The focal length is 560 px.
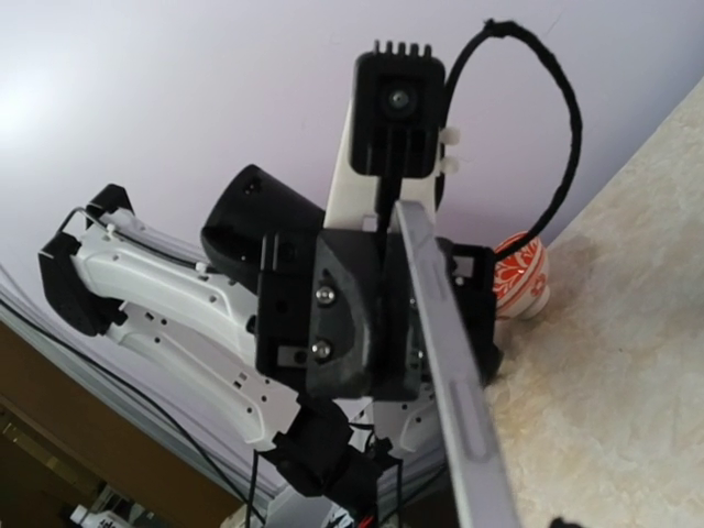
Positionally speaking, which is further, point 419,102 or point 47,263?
point 47,263

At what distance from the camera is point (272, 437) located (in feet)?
1.732

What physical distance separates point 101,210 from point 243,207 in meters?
0.207

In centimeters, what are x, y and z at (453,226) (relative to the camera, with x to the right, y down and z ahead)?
(14.1, -5.0, 73.3)

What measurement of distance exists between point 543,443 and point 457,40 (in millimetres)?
475

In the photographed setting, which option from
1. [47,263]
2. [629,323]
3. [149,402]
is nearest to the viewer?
[47,263]

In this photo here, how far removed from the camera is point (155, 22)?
64.5 centimetres

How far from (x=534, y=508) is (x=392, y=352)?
1.081 feet

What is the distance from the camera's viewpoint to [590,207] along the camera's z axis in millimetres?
659

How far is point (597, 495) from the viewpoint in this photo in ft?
1.181

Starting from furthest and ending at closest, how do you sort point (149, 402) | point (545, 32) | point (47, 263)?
point (149, 402), point (545, 32), point (47, 263)

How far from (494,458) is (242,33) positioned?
67.4 centimetres

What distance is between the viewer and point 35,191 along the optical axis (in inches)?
28.09

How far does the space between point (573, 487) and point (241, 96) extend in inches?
22.17

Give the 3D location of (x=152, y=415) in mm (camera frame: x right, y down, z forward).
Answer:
(-280, 218, 772)

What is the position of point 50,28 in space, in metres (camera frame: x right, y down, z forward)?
(-0.383, -0.306, 0.643)

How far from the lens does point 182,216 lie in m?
0.727

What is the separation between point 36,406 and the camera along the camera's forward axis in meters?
1.366

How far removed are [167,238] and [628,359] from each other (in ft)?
1.266

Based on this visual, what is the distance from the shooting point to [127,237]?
42.5 centimetres

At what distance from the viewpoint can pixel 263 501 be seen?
0.824 m

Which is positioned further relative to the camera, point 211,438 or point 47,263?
point 211,438
